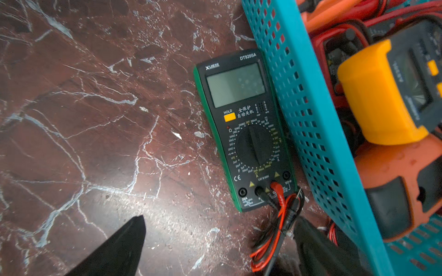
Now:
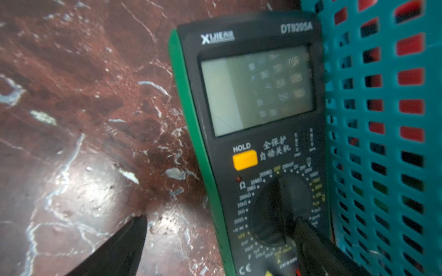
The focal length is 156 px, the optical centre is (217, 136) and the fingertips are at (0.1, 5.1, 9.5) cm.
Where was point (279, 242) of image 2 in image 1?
[255, 164]
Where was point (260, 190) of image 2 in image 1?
[240, 133]
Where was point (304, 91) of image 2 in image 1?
[258, 84]
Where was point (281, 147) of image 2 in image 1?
[248, 111]
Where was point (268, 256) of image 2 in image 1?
[250, 171]
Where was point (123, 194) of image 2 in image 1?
[174, 144]
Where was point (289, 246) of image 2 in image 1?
[262, 167]
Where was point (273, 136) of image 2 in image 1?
[243, 106]
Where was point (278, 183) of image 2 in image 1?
[249, 129]
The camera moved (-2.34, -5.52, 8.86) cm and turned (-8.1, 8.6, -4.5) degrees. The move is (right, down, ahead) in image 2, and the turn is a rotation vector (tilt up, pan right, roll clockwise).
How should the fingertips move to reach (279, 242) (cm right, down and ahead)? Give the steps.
Same point in image 1: (255, 164)
Lens distortion: small
With the camera's turn undone = (255, 164) rotated by (8.1, -8.6, 4.5) degrees = (229, 143)
Parallax in y = 143 - 242 = -99 px
Pixels from centre = 143 - 136 = 7 px
Depth = (focal length · move down - pixels from centre · move ahead) / parallax = (156 · (-5.52) - 7 · 8.86) / (-99) = (-861.12 - 62.02) / (-99) = -923.14 / (-99) = 9.3 cm
Right of the camera ≈ 3.7 cm
Down from the camera ≈ 6.0 cm
From the fingertips = (right, down, depth) - fingertips = (3.7, 6.0, 9.3) - (0.1, 5.1, 9.5) = (3.6, 0.9, -0.2) cm
If I closed now, would that point be between the fingertips? maybe
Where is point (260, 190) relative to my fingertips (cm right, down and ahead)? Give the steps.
Same point in image 1: (240, 133)
Lens distortion: small
With the camera's turn undone = (240, 133) rotated by (8.1, -8.6, 4.5) degrees = (218, 112)
Parallax in y = 112 - 190 = -78 px
Pixels from centre = 112 - 136 = -24 px
Depth = (focal length · move down - pixels from centre · move ahead) / parallax = (156 · (-5.52) - (-24) · 8.86) / (-78) = (-861.12 - (-212.64)) / (-78) = -648.48 / (-78) = 8.3 cm
Right of the camera ≈ 2.3 cm
Down from the camera ≈ 2.7 cm
From the fingertips = (right, down, depth) - fingertips = (2.3, 2.7, 8.3) - (0.1, 5.1, 9.5) = (2.2, -2.4, -1.2) cm
If I closed now, would that point be between the fingertips? no
